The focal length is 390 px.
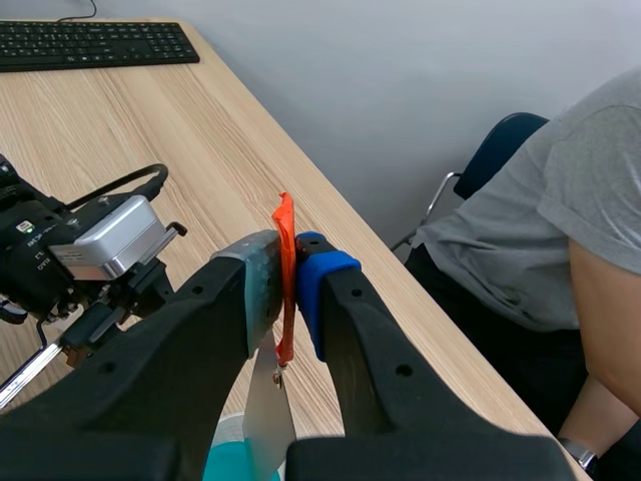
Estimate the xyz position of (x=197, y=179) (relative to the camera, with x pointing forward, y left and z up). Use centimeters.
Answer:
(54.8, 18.0, 8.2)

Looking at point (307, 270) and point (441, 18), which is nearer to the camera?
point (307, 270)

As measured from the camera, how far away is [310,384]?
0.416 metres

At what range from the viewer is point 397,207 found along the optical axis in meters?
1.130

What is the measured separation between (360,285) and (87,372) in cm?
5.8

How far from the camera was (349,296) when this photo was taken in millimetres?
90

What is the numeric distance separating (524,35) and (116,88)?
75.4 centimetres

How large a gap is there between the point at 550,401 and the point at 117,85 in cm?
90.2

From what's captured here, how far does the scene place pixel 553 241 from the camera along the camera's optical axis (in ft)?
1.971

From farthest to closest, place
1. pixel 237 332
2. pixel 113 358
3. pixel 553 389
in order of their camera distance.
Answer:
pixel 553 389 > pixel 237 332 > pixel 113 358

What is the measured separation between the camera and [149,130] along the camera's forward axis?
57.9 centimetres

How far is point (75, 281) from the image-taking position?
0.837 ft

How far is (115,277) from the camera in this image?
227 millimetres

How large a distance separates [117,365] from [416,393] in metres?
0.049

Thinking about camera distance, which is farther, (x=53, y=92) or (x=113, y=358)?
(x=53, y=92)

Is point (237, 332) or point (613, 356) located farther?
point (613, 356)

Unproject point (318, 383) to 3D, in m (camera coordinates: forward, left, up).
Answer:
(0.419, 0.008, -0.155)

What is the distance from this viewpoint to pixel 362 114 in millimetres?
920

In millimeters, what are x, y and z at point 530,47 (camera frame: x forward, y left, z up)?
(775, -409, 382)

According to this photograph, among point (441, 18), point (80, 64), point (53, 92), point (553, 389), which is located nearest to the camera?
point (53, 92)

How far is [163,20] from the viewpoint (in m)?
0.773

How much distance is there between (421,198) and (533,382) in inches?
21.67

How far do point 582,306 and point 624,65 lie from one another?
569 mm
